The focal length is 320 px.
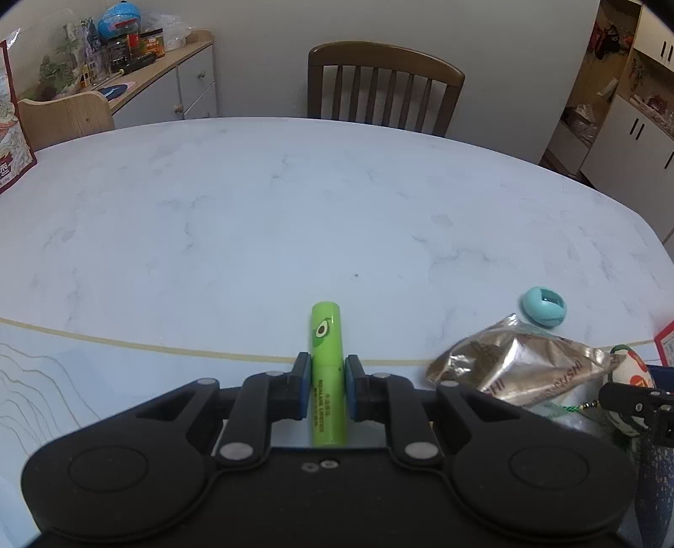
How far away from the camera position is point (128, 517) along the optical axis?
0.112 feet

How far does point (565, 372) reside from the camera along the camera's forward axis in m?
0.120

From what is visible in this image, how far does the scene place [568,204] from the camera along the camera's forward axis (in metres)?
0.328

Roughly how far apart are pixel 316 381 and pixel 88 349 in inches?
6.10

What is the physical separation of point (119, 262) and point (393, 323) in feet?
0.688

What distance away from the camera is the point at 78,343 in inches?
6.36

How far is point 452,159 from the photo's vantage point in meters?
0.335

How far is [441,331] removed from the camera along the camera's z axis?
0.197 metres

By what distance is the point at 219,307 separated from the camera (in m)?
0.192

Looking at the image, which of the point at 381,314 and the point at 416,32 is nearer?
the point at 381,314

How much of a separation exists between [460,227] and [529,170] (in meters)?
0.227

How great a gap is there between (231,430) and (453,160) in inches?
14.48

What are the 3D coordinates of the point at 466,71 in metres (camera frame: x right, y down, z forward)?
(0.448, -0.718, 0.791)

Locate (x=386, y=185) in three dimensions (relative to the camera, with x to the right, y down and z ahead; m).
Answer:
(0.052, -0.097, 0.285)

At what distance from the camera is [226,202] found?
0.251m

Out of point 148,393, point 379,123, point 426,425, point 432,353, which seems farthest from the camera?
point 379,123
